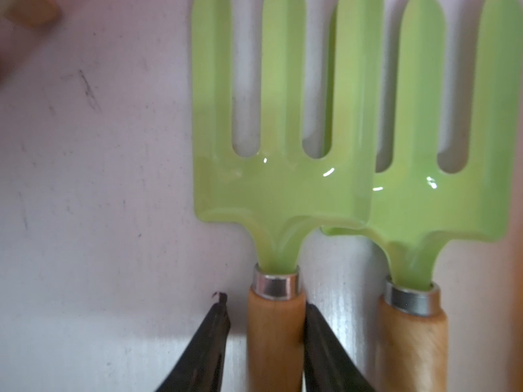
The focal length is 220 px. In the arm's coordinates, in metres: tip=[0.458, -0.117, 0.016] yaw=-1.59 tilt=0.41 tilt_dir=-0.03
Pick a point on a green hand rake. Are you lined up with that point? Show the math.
Green hand rake: pixel (282, 190)
Where the gripper would land: (262, 316)
Offset right in the image ≈ 0.008 m
Offset up in the image ≈ 0.051 m
Image right, in the arm's axes = (cos(yaw), sin(yaw)) = (cos(-1.59), sin(-1.59)) = (-0.019, -1.000)
Image up, in the arm's axes = (-sin(yaw), cos(yaw)) = (1.000, -0.019)
Move = offset right × image right + offset up × image up = 0.008 × (-0.019, -1.000) + 0.051 × (1.000, -0.019) = (0.051, -0.009) m
Target = tip + move = (0.458, -0.117) + (0.051, -0.009) = (0.509, -0.126) m
Length of the move = √(0.051² + (-0.009)²) = 0.052 m
Lined up (within 0.02 m)? 0.052 ≥ 0.02, so no
